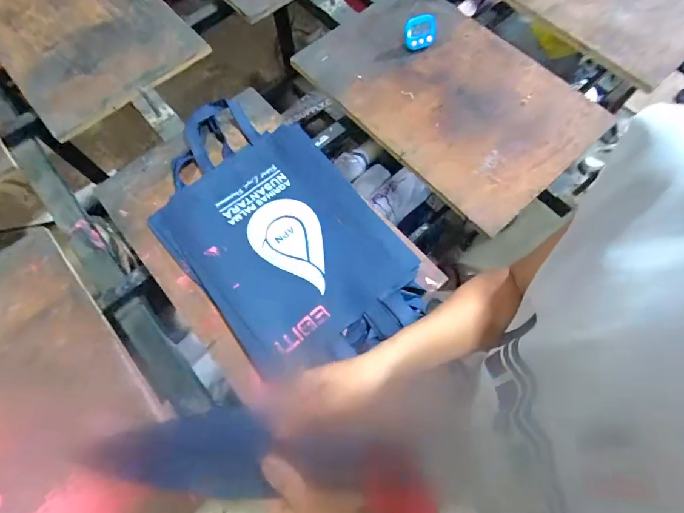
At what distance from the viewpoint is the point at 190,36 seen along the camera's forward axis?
2.865 feet

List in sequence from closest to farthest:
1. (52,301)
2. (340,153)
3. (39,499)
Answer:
(39,499), (52,301), (340,153)

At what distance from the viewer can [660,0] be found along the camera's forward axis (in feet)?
3.344

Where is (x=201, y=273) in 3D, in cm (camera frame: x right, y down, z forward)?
(-25.2, 3.0, 65.9)

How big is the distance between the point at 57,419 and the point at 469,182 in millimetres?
844

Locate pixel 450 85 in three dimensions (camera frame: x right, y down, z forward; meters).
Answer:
(0.240, -0.376, 0.810)

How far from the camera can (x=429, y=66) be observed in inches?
32.78

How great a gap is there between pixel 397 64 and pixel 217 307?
636 millimetres

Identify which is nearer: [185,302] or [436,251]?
[185,302]

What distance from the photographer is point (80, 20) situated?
2.903 feet

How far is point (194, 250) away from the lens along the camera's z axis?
66.7 cm

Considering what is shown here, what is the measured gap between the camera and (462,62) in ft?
2.796

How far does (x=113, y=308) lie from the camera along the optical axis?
0.758 metres

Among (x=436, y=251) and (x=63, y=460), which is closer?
(x=63, y=460)

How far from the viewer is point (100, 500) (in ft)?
1.889

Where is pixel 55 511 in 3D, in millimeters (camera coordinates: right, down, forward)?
(-439, 391, 563)

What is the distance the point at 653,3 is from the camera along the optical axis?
1010 millimetres

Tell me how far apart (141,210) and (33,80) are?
1.366ft

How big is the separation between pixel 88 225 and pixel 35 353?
0.981ft

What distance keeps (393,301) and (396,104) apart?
1.372 ft

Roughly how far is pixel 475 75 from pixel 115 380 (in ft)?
3.167

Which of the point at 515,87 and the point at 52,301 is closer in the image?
the point at 52,301

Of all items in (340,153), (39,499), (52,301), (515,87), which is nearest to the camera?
(39,499)
